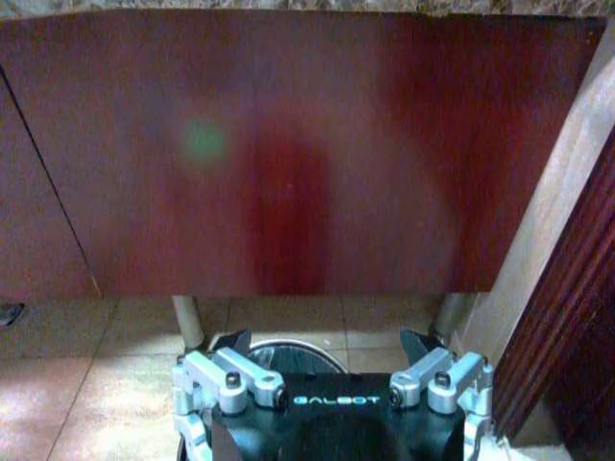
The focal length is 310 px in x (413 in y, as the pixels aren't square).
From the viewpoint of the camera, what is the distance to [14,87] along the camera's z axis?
399 mm

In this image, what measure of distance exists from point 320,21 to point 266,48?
2.83 inches

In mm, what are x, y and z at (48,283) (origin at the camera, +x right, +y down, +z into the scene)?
(-471, 63, 558)

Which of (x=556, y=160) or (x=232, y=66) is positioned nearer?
(x=232, y=66)

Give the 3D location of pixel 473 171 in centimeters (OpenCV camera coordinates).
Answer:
(26.4, -7.9, 49.9)

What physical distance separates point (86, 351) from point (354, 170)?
73.5cm

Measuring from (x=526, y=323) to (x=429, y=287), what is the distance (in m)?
0.166

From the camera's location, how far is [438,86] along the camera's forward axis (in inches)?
16.92

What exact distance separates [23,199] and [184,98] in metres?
0.293

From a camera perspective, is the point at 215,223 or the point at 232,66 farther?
the point at 215,223

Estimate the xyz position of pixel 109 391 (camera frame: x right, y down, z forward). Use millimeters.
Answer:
(-452, 261, 697)

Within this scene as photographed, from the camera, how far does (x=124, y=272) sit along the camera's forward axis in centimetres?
55.7

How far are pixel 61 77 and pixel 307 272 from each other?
1.368 feet

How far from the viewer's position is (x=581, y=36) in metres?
0.406

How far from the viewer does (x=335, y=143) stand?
462 millimetres

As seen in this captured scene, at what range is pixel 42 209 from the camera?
485 millimetres

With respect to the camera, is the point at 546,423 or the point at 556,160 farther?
the point at 546,423

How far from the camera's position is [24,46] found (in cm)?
37.9

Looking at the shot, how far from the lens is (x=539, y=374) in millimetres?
530

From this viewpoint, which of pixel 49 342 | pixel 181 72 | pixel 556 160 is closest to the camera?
pixel 181 72

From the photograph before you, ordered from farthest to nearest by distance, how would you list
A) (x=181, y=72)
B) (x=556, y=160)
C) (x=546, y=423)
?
1. (x=546, y=423)
2. (x=556, y=160)
3. (x=181, y=72)

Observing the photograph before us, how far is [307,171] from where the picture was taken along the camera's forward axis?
48.2cm

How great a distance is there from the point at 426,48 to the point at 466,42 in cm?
5.3
